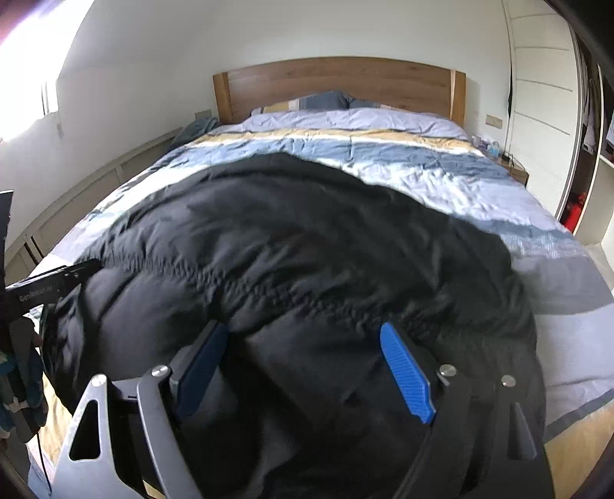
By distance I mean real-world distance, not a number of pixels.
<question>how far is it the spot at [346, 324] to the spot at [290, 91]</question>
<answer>1718mm or so.</answer>
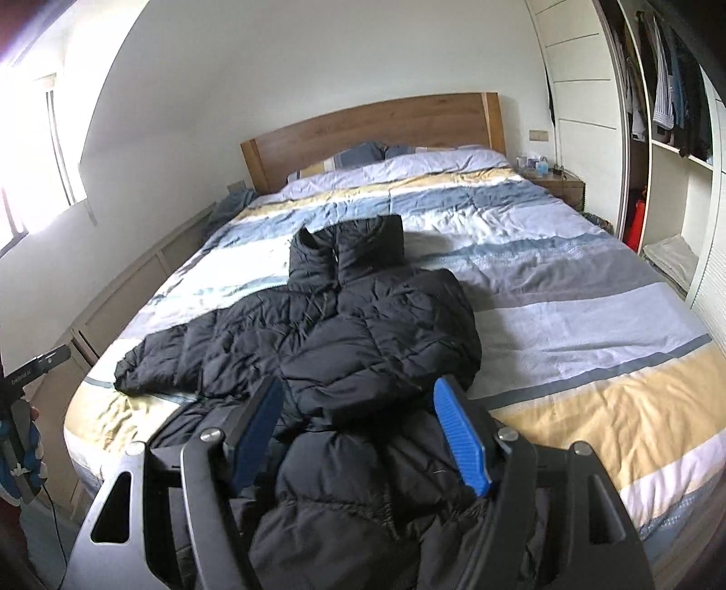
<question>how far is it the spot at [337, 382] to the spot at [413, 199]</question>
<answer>944mm or so.</answer>
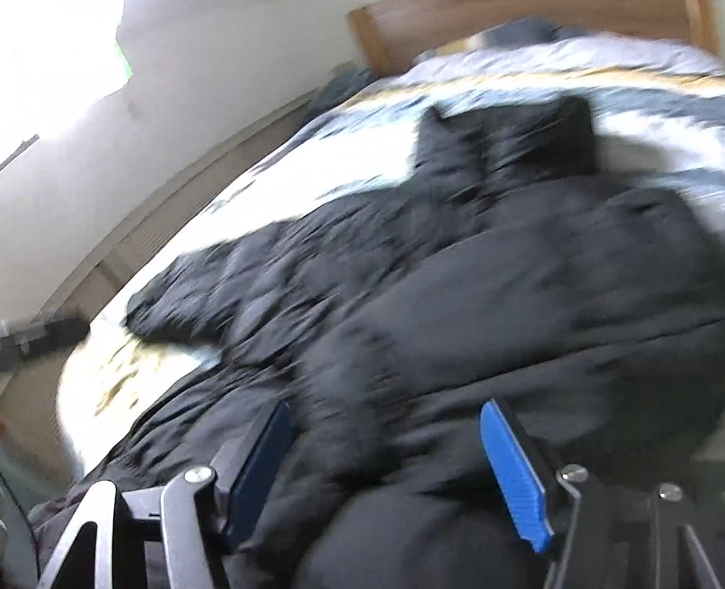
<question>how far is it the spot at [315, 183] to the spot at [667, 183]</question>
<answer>662mm or so.</answer>
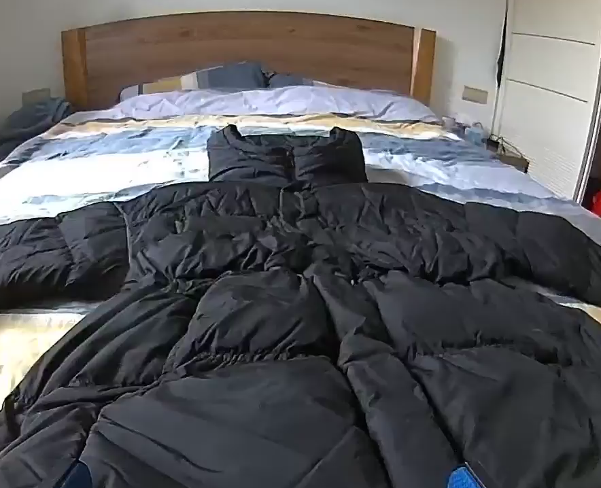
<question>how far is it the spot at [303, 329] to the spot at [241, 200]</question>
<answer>344mm or so.</answer>
